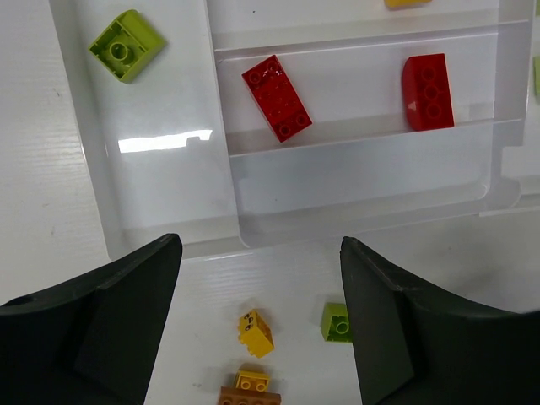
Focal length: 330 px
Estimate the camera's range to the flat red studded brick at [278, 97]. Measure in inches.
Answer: 10.6
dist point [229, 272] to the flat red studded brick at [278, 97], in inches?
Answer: 6.7
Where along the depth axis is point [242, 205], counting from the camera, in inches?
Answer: 12.2
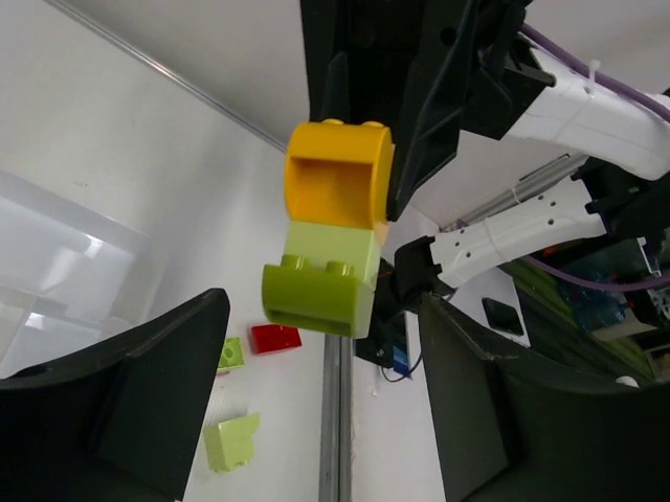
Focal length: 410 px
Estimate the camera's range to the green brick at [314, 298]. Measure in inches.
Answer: 5.2
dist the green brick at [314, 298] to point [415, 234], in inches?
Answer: 29.5
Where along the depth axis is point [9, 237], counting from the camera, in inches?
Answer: 14.1
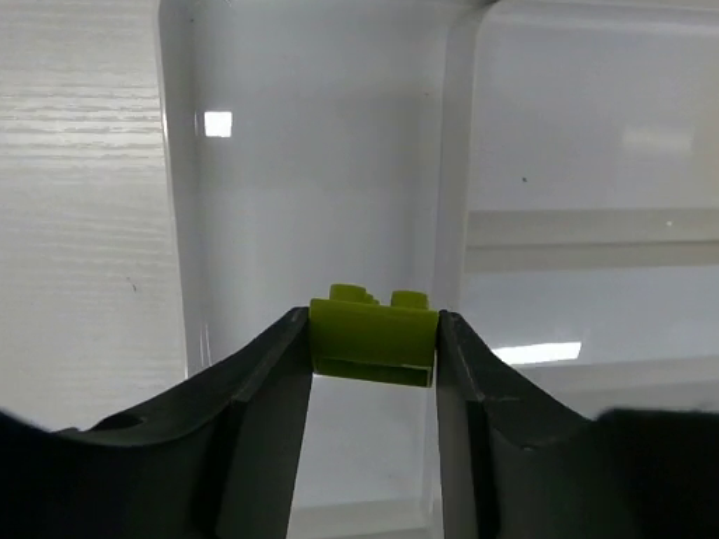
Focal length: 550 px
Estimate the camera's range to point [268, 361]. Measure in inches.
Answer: 4.1
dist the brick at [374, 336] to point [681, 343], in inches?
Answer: 8.6
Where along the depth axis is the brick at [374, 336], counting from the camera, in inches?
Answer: 5.5
